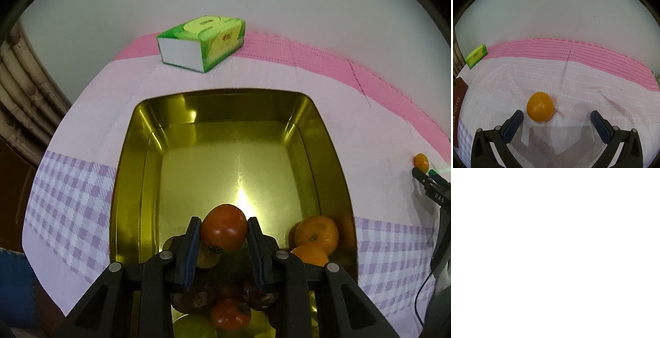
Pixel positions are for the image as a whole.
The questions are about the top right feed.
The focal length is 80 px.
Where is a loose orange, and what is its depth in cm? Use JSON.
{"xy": [540, 106], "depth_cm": 8.8}
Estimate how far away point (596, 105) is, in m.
0.12
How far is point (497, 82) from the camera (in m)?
0.15
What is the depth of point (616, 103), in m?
0.12
